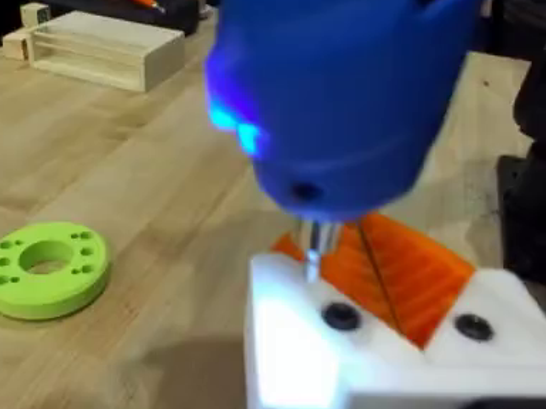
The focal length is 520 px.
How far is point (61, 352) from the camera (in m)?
0.332
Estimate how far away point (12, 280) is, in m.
0.356
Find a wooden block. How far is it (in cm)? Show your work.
Position in the image: (124, 54)
Edges: (29, 36), (183, 66)
Apparent size = sqrt((183 - 29)^2 + (66 - 36)^2) = 157 px
Actual size: about 21.2 cm
Distance from the camera = focal length * actual size / apparent size = 520 * 21.2 / 157 = 70.2 cm
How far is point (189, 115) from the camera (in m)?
0.625
